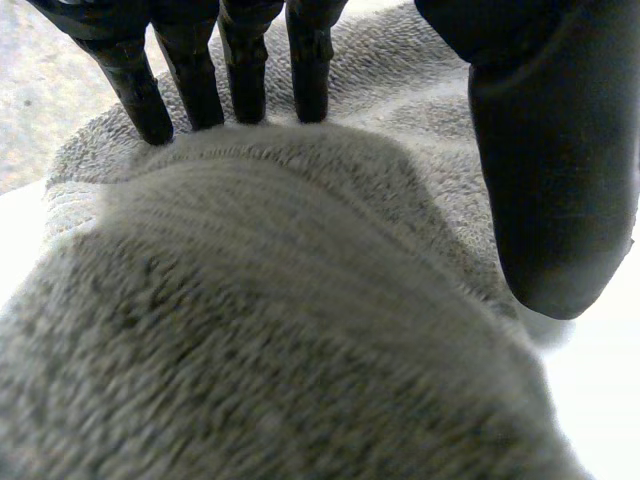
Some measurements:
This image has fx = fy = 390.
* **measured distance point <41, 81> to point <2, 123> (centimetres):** 8
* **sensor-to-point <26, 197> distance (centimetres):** 53
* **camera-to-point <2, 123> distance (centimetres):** 53
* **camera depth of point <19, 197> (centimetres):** 54
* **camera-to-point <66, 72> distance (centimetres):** 55
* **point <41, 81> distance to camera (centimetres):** 54
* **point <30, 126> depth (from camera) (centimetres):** 55
